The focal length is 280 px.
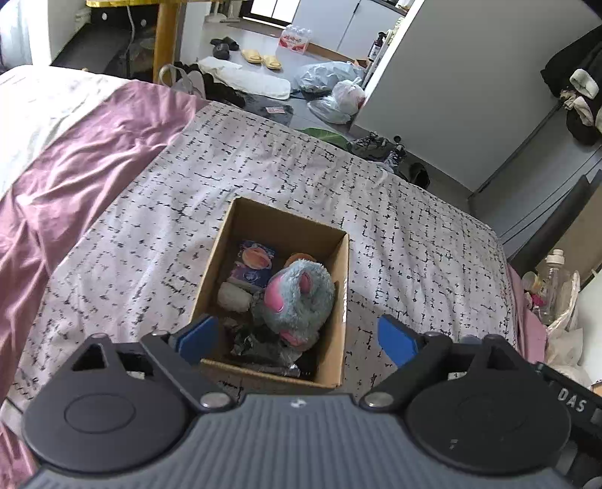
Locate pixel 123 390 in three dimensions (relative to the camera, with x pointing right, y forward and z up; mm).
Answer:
(-45, 55, -36)

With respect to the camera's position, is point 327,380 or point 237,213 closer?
point 327,380

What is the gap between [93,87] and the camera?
0.499 metres

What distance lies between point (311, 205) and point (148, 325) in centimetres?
33.2

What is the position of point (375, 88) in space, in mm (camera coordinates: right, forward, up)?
(408, 1244, 850)

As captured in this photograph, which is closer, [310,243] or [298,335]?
[298,335]

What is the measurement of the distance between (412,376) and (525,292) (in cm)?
88.9

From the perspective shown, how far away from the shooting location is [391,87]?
1212mm

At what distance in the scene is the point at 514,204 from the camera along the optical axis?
45.70 inches

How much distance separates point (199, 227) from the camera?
405 millimetres

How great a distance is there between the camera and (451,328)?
445mm

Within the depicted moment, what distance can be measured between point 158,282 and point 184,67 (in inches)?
61.42

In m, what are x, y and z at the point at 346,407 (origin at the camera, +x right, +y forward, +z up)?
(0.012, 0.058, -0.037)

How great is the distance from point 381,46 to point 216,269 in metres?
1.652

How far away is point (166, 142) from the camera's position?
0.487 metres

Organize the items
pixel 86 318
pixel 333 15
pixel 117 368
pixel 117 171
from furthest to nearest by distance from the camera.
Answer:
pixel 333 15 → pixel 117 171 → pixel 86 318 → pixel 117 368

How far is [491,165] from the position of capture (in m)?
1.352

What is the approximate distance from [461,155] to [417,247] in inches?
49.62

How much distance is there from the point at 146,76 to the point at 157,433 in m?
1.610

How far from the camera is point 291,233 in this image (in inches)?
14.42

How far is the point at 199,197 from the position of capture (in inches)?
17.22

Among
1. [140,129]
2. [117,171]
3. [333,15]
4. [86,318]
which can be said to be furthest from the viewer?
[333,15]

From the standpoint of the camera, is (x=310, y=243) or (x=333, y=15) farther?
(x=333, y=15)
